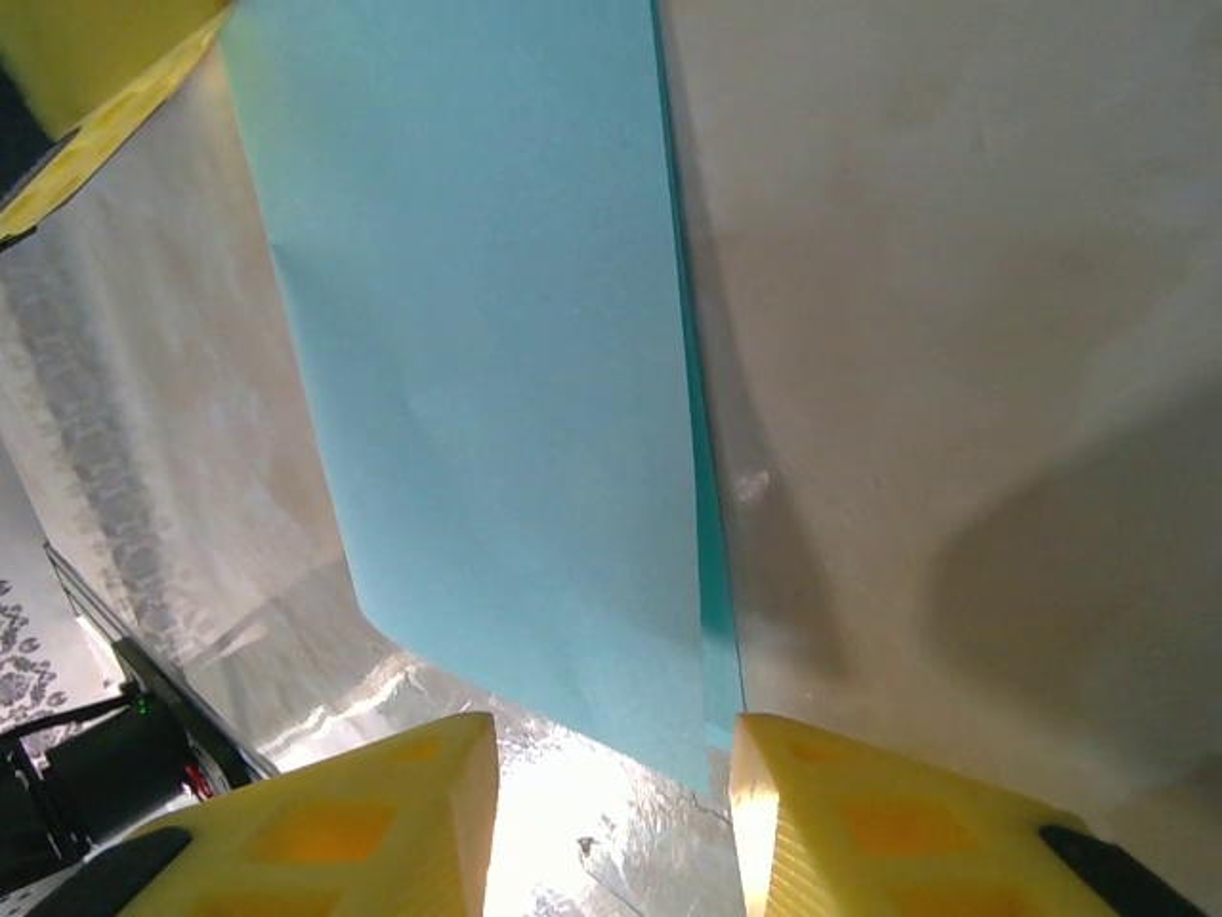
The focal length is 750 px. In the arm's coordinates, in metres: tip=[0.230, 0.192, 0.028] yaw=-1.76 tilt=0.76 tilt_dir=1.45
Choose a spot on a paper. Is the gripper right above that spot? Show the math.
Paper: pixel (461, 163)
Where the gripper would land: (709, 670)
Error right in the image ≈ -0.046 m
Error up in the image ≈ 0.064 m
Image right, in the arm's axes = (cos(yaw), sin(yaw)) = (cos(-1.76), sin(-1.76)) = (-0.188, -0.982)
Image up, in the arm's axes = (-sin(yaw), cos(yaw)) = (0.982, -0.188)
Move = error right × image right + error up × image up = -0.046 × (-0.188, -0.982) + 0.064 × (0.982, -0.188) = (0.071, 0.033) m
Target = tip + move = (0.230, 0.192) + (0.071, 0.033) = (0.301, 0.225) m
Distance to move = √(0.071² + 0.033²) = 0.078 m
Lined up (within 0.02 m)? 0.078 ≥ 0.02, so no
